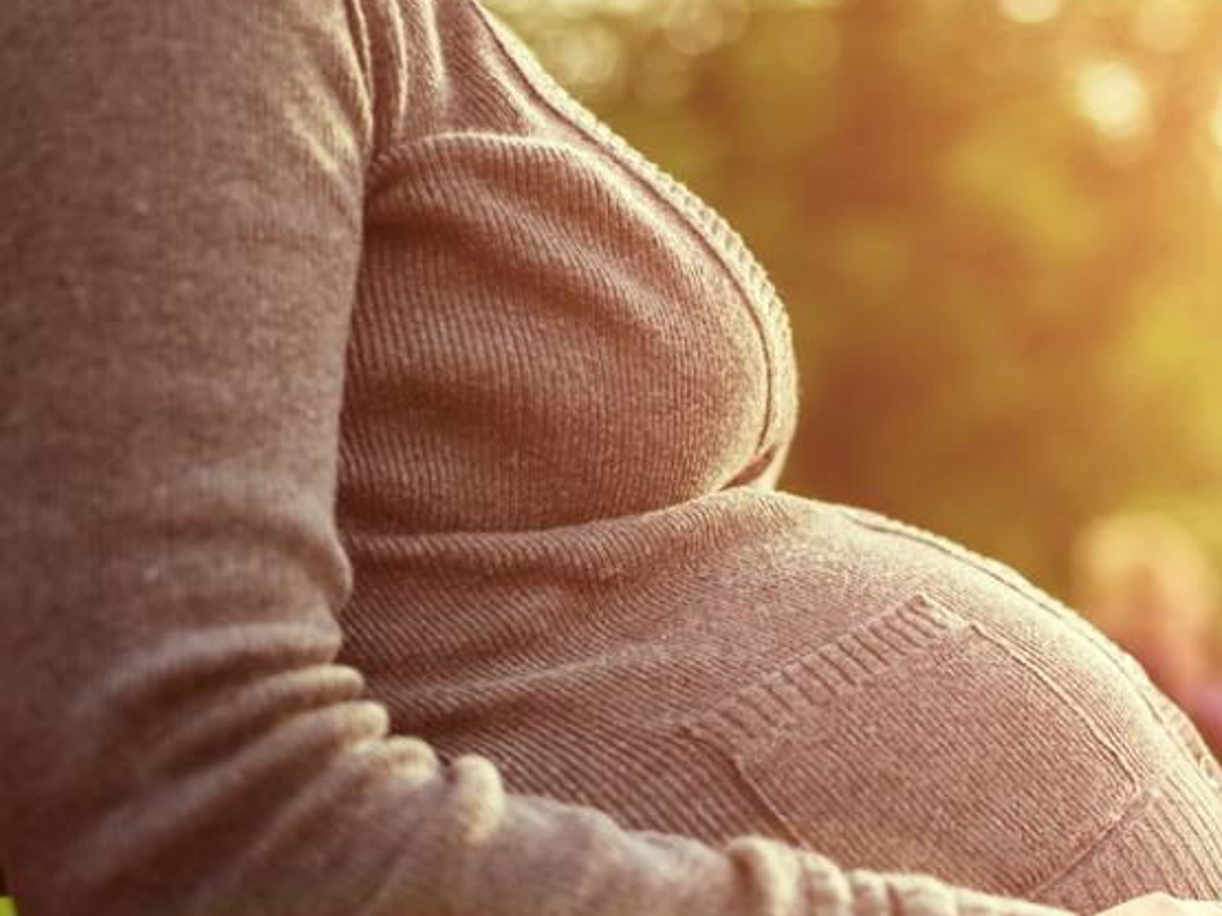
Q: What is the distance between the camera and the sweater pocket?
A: ~877 mm
